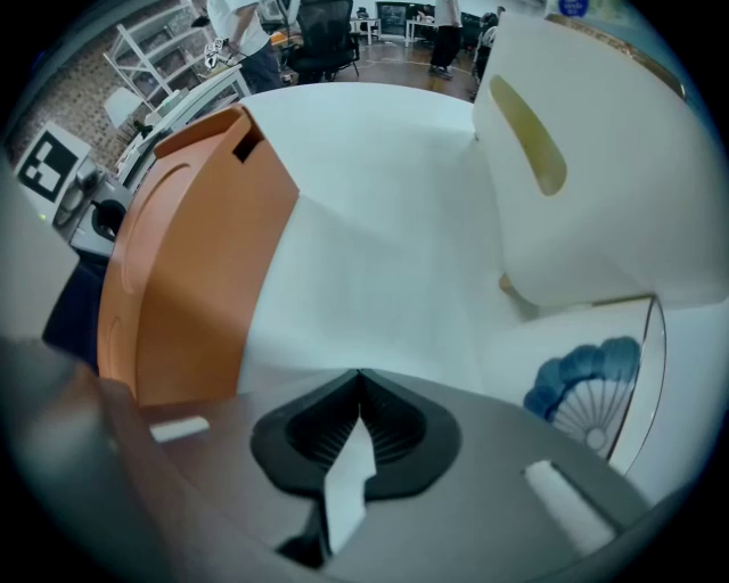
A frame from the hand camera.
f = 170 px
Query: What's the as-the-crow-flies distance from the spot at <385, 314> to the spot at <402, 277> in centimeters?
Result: 2.8 centimetres
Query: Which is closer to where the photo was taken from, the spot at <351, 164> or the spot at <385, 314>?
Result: the spot at <385, 314>
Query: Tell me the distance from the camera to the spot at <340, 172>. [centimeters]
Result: 13.5 centimetres
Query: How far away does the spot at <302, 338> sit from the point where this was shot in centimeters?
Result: 11.6 centimetres
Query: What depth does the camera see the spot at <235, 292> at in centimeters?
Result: 9.9 centimetres
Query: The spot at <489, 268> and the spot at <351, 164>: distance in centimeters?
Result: 14.5 centimetres
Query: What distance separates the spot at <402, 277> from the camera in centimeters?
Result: 11.7 centimetres
